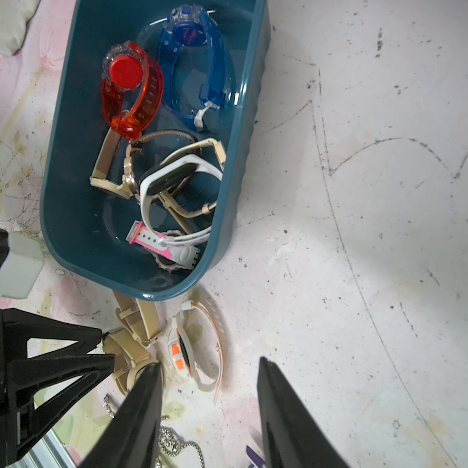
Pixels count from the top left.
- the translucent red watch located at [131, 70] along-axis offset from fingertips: 0.21 metres.
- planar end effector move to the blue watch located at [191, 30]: Left by 0.01 metres and up by 0.13 metres.
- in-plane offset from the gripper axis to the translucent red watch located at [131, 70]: Left by 0.07 metres and up by 0.10 metres.
